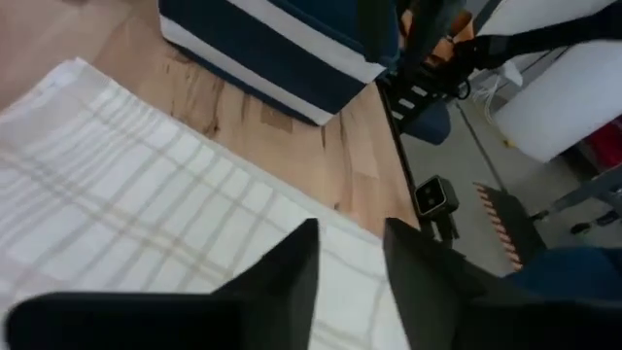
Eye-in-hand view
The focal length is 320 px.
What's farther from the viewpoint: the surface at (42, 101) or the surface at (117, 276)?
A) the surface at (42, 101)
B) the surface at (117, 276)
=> A
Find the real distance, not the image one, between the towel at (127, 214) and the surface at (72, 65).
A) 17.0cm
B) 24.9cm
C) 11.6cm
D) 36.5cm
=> A
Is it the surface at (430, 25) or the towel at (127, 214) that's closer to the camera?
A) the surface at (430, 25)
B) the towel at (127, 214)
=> A
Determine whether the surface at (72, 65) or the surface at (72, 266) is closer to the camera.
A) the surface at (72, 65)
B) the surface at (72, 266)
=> B
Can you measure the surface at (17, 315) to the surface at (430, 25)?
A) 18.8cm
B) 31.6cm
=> A
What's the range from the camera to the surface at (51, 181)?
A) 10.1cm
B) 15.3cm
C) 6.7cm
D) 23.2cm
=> D
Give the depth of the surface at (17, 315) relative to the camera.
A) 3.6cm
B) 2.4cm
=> A
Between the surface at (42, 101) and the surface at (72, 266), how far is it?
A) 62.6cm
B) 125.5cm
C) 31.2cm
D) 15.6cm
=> D
